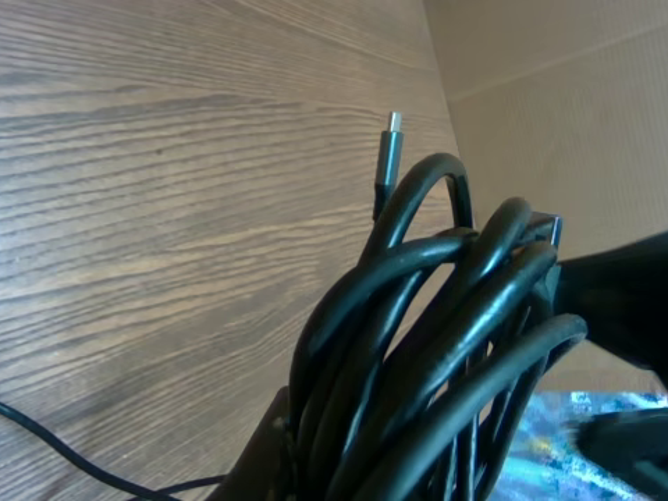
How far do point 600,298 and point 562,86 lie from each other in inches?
28.52

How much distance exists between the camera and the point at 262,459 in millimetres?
64

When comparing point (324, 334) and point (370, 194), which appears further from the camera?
point (370, 194)

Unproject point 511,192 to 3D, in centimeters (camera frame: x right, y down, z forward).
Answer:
(33.4, -10.9, 85.8)

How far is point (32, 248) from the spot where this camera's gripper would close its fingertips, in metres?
0.228

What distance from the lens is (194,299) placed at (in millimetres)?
330

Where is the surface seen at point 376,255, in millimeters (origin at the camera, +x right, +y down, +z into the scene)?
(8, 1, 86)

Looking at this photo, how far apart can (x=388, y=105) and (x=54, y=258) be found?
1.713 feet

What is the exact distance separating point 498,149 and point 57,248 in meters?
0.783

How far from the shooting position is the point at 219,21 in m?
0.401

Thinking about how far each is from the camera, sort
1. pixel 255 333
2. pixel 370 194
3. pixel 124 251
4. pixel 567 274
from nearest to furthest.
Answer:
pixel 567 274 < pixel 124 251 < pixel 255 333 < pixel 370 194

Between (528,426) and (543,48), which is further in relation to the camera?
(528,426)

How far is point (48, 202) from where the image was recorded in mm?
258

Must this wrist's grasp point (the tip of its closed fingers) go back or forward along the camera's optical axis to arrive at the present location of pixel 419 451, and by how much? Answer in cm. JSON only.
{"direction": "back", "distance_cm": 3.0}

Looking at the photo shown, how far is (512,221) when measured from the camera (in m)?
0.090

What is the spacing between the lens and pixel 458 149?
35.16 inches

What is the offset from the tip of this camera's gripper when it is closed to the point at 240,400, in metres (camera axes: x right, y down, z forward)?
(-0.070, 0.082, 0.254)

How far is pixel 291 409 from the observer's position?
83mm

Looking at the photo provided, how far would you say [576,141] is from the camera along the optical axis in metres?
0.786

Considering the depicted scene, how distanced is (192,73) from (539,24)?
26.54 inches

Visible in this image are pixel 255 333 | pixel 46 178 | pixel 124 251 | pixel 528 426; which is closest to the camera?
pixel 46 178

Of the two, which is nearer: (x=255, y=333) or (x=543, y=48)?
(x=255, y=333)

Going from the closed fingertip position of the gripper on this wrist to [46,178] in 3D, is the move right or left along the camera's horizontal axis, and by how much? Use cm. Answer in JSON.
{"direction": "left", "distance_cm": 16.5}

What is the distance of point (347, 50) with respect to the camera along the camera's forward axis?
0.588 meters

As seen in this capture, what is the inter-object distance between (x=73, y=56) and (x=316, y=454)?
310 millimetres

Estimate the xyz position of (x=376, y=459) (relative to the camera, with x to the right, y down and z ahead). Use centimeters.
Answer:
(0.6, 3.0, 6.4)

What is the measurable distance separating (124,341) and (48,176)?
110mm
